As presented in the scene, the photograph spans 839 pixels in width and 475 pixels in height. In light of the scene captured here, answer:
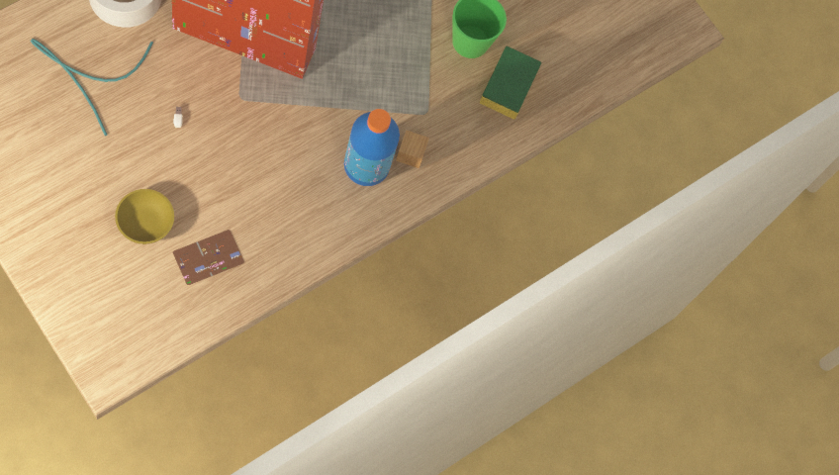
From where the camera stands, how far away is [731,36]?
3.353 meters

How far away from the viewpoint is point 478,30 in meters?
2.348

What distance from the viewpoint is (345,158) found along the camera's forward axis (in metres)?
2.225

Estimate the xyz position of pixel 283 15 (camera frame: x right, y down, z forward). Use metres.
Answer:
(-0.184, -0.300, 2.126)

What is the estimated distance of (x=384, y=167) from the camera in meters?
2.194

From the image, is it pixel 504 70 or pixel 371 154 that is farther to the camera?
pixel 504 70

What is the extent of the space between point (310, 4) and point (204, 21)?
0.731 ft

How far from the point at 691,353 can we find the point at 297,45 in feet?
4.115

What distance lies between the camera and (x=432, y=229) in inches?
122.65

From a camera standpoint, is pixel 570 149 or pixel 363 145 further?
pixel 570 149

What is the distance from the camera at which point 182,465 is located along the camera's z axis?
2895 mm

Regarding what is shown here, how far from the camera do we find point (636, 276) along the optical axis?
2.105 meters

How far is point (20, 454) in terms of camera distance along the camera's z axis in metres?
2.862

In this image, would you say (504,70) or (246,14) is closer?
(246,14)

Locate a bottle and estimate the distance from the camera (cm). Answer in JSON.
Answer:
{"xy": [371, 147], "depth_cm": 213.1}

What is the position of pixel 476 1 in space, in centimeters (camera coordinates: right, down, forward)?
(8.3, -34.4, 229.6)

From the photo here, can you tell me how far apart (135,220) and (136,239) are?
3.4 centimetres
